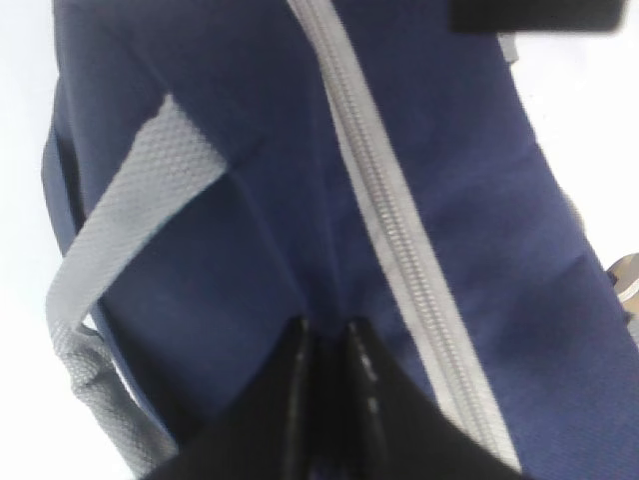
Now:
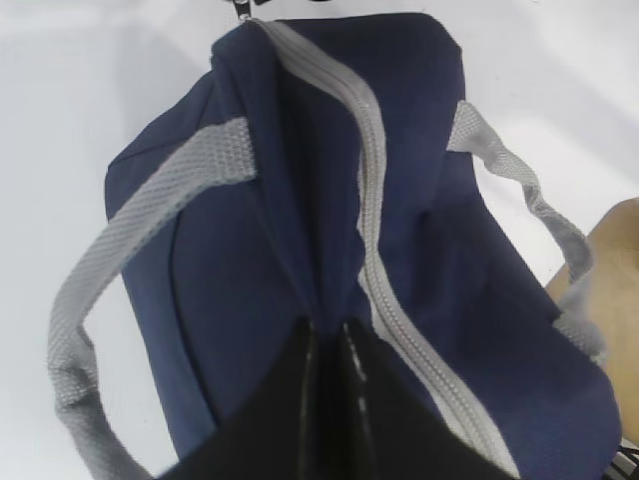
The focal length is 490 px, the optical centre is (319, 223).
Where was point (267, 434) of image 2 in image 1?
on the gripper
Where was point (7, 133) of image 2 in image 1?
out of view
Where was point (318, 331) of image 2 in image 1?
on the gripper
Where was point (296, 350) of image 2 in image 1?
on the gripper
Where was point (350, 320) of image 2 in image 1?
on the gripper
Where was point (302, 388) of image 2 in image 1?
on the gripper
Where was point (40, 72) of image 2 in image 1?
out of view
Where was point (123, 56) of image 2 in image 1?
out of view
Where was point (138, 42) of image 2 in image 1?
out of view
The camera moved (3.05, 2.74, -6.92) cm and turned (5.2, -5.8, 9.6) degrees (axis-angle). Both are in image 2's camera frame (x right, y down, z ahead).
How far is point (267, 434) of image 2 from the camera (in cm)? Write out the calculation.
In image 1: it moves with the camera, so can't triangulate
Depth: about 7.1 cm
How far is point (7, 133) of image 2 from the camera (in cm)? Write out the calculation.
In image 1: out of view, so can't triangulate
Depth: about 28.2 cm
